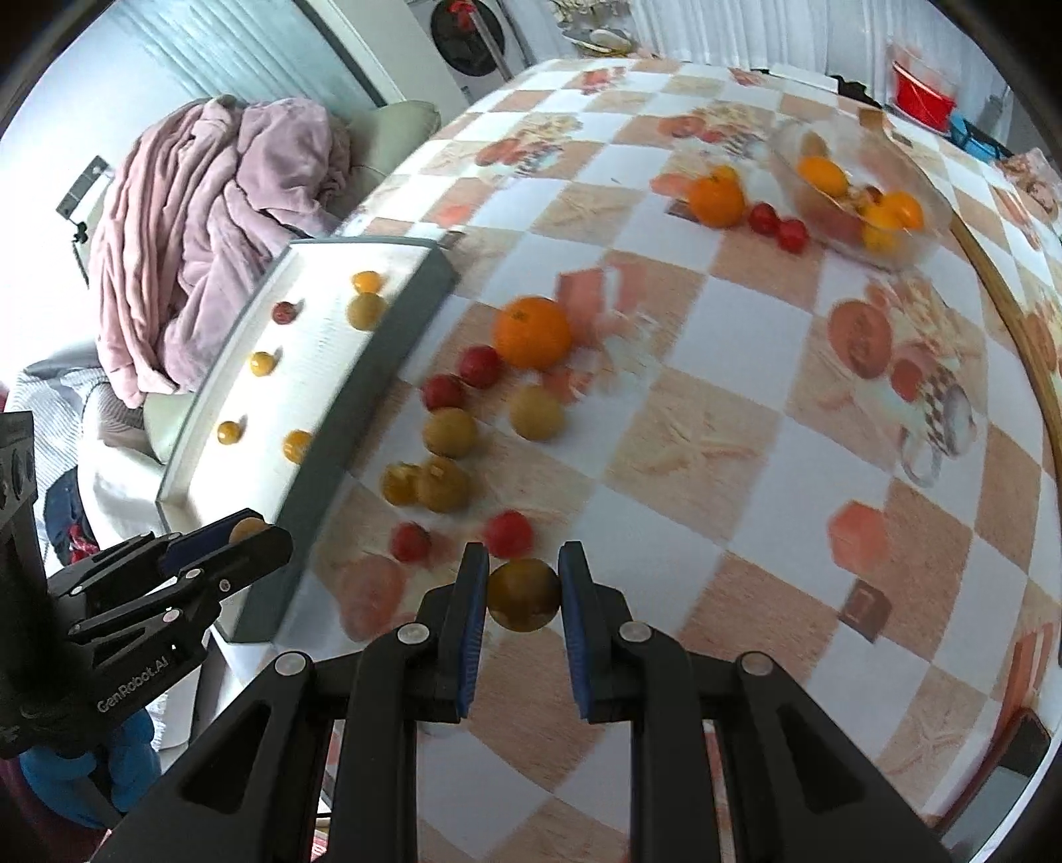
from the camera's view, the tray at (300, 397) is, relative to the large orange at (532, 334), on the left.
Since the large orange at (532, 334) won't move, the yellow fruit at (813, 166) must go to the left in the image to meet it.
In this shot, the vertical image direction of the yellow fruit at (813, 166) with respect to the large orange at (532, 334) is up.
the depth move for the yellow fruit at (813, 166) to reach the tray at (300, 397), relative to the camera, is farther
Looking at the image, the yellow fruit at (813, 166) is positioned relative to the tray at (300, 397) in this vertical direction: up.
